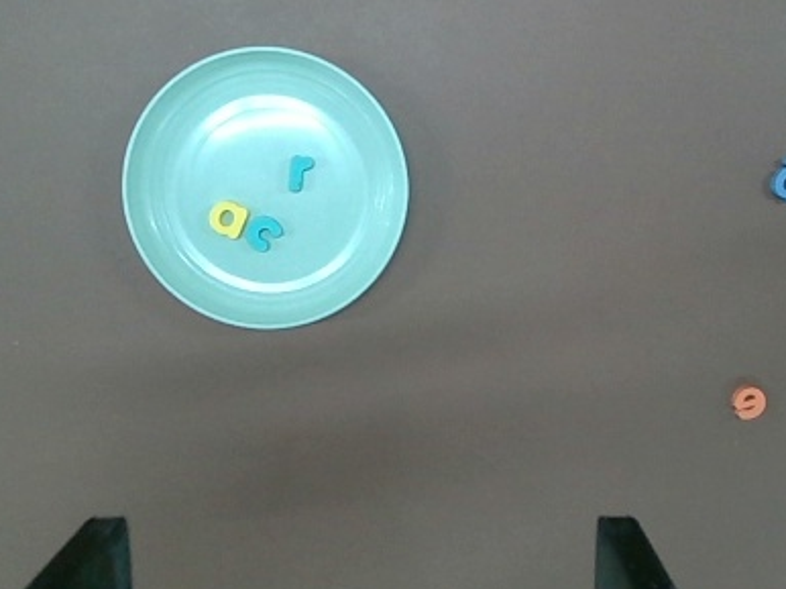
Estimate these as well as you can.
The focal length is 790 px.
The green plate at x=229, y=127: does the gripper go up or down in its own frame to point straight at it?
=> up
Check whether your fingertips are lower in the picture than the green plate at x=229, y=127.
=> yes
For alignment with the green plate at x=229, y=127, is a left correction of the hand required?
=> yes
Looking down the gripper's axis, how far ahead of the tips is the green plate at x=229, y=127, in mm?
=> 410
